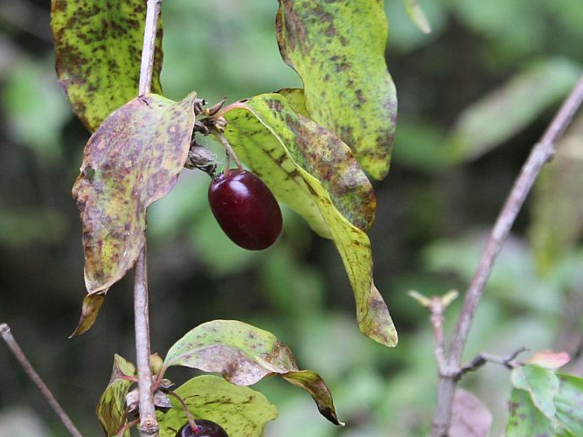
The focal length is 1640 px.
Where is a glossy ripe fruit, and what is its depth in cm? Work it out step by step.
Pixel: (246, 210)
Edge pixels: (221, 176), (270, 246)
Size in pixels = sqrt((270 - 221)**2 + (246 - 176)**2) = 85 px
True size ~ 1.4 cm
Distance from the camera = focal length * true size / size in pixels = 1640 * 1.4 / 85 = 27.0 cm
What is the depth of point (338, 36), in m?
0.280
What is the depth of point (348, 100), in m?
0.280
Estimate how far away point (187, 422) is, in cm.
27.6
